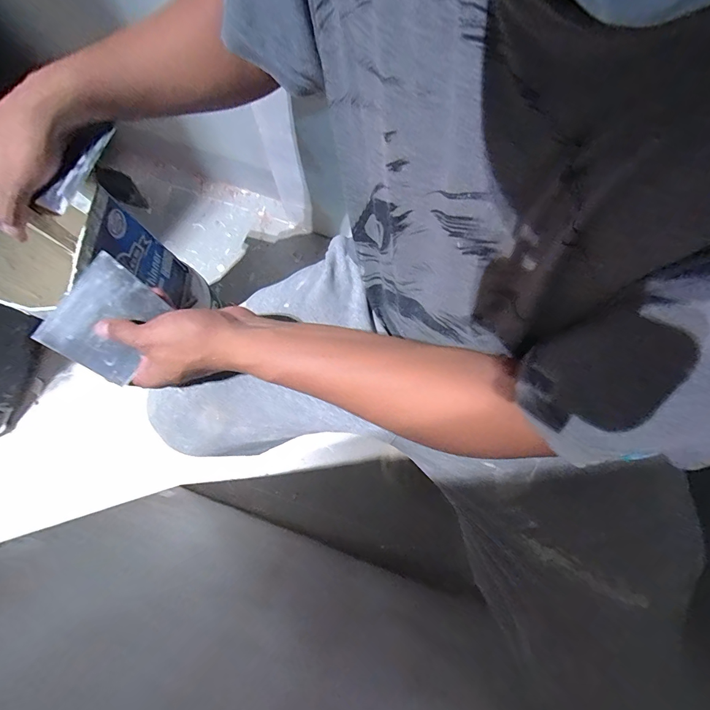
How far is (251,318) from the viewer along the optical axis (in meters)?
0.330

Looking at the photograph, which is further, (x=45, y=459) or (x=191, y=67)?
(x=45, y=459)

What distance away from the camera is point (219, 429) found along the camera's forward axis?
37.1 cm

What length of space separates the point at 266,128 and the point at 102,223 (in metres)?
0.310

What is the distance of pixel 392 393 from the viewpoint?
0.275m

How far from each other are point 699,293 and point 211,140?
761mm

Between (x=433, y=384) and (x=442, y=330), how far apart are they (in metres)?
0.085

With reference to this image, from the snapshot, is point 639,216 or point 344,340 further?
point 344,340

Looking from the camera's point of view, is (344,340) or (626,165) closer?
(626,165)

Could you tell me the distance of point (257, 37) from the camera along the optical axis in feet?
1.032

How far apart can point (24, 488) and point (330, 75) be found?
107.9 centimetres

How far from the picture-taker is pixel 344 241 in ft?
1.549

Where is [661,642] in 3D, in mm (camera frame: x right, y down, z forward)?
(246, 231, 307)

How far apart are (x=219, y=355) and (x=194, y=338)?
0.074 feet

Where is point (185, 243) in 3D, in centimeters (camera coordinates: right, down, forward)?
(-38.3, -25.1, 86.4)

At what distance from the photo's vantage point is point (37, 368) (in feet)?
2.693

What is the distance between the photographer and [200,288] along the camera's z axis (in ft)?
2.150

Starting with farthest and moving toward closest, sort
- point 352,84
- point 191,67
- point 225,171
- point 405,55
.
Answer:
point 225,171, point 191,67, point 352,84, point 405,55

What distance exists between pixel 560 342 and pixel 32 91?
455 mm

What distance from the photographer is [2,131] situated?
324 millimetres

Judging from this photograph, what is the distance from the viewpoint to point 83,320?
13.33 inches

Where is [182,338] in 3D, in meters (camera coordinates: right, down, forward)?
(-0.133, -0.012, 0.294)

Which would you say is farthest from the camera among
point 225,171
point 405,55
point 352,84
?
point 225,171
